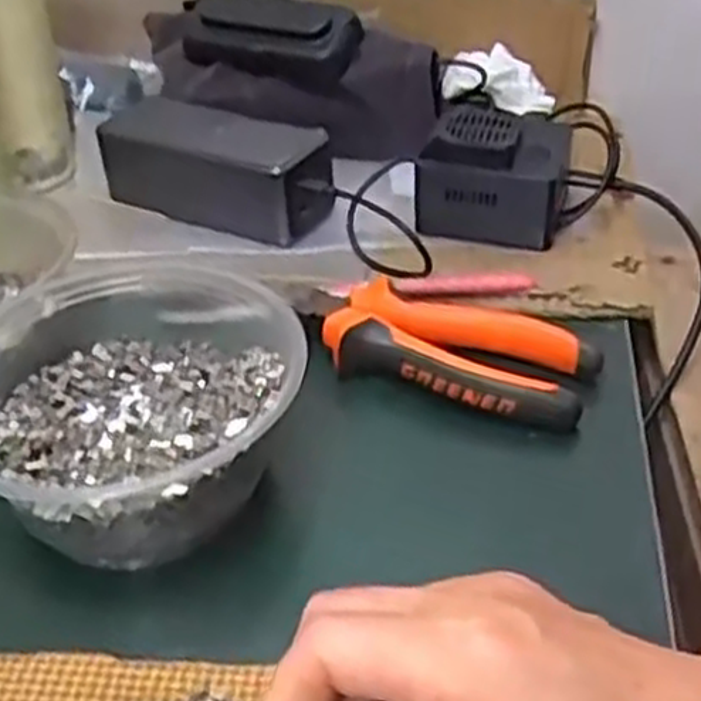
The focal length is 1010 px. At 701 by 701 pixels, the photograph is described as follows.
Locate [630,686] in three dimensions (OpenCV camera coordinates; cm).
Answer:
(7.3, 8.7, 26.9)

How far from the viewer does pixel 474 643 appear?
27.2 centimetres

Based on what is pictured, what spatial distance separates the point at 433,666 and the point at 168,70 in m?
0.462

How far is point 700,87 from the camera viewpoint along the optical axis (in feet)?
2.113

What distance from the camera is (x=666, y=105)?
26.11 inches

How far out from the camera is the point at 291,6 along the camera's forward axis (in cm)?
59.7

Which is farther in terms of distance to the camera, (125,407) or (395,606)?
(125,407)

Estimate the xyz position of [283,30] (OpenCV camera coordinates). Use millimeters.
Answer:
(-40, -189, 588)

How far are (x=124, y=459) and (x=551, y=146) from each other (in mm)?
281

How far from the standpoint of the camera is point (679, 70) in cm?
63.8

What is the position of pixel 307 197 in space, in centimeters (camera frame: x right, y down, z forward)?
(-2.3, -8.2, 54.0)

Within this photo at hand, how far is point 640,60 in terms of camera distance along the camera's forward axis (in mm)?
635

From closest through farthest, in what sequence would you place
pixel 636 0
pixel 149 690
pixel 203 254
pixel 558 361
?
pixel 149 690 → pixel 558 361 → pixel 203 254 → pixel 636 0

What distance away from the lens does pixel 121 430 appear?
41.5 centimetres

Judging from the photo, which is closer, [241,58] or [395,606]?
[395,606]

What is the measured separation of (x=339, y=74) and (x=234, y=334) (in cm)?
18.7

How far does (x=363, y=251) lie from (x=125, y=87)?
22.7cm

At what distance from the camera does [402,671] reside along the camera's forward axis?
27.1 cm

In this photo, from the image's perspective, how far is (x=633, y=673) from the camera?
0.275 metres

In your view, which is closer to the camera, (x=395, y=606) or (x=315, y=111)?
(x=395, y=606)

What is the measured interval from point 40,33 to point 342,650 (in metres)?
0.444

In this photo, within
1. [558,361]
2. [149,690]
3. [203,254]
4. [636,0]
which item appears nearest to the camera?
[149,690]

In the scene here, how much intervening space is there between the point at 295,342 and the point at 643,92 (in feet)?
1.247
